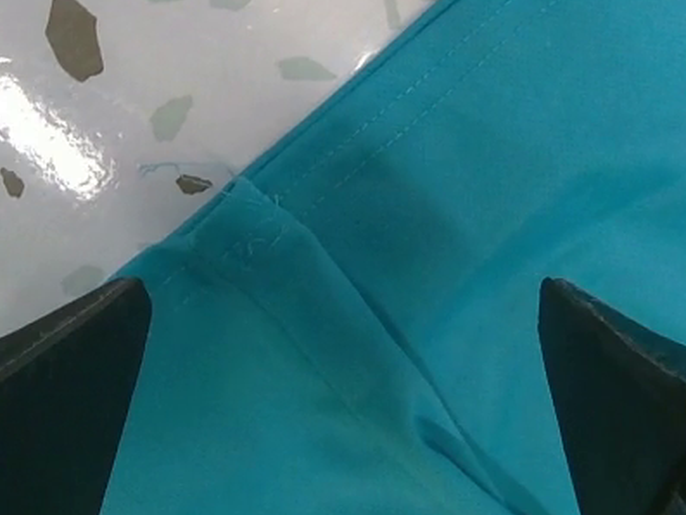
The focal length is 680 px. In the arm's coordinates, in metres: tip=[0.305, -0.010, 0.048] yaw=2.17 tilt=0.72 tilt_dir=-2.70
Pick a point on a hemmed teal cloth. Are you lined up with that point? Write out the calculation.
Hemmed teal cloth: pixel (643, 75)
Spot straight below the gripper: (326, 253)
Offset right in the picture ≈ 0.091 m
Offset up in the picture ≈ 0.049 m
Picture right, in the arm's axes = (cos(yaw), sin(yaw)) = (cos(2.17), sin(2.17)) = (-0.564, 0.826)
Picture up, in the arm's axes = (-sin(yaw), cos(yaw)) = (-0.826, -0.564)
Move = offset right × picture right + offset up × picture up = 0.091 × (-0.564, 0.826) + 0.049 × (-0.826, -0.564) = (-0.092, 0.048) m
New position = tip + move = (0.305, -0.010) + (-0.092, 0.048) = (0.213, 0.038) m
Length of the move = √((-0.092)² + 0.048²) = 0.104 m
Lined up (within 0.02 m)? 0.104 ≥ 0.02, so no
